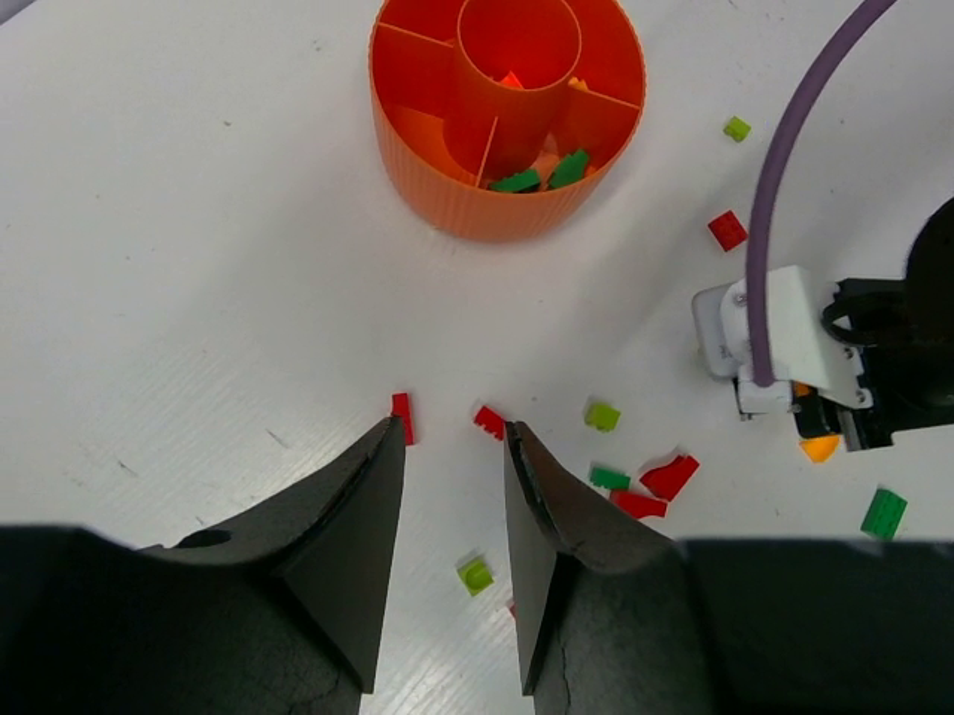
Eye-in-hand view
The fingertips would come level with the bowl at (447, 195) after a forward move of 183 mm.
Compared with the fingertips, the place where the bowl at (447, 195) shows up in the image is higher.
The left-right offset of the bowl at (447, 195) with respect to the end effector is 11 mm left.
